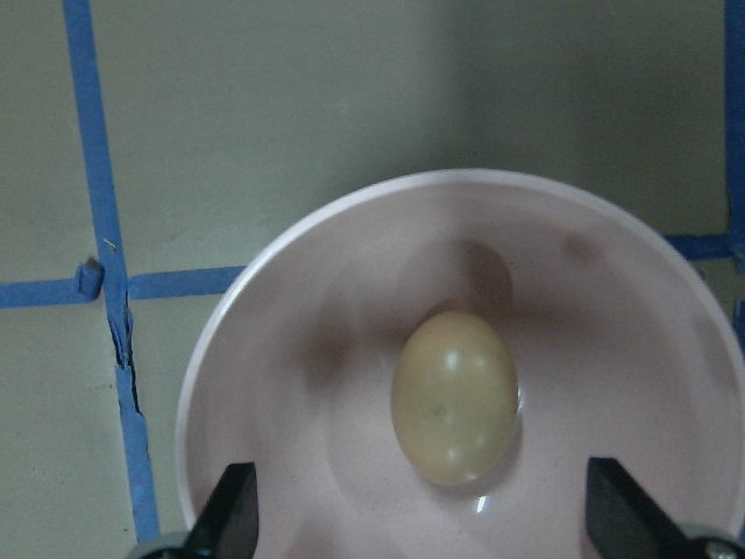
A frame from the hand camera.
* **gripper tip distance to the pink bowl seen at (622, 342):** 3.1 in
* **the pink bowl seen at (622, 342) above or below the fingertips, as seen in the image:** above
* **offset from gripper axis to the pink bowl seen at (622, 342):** 2.7 in right, then 1.4 in up
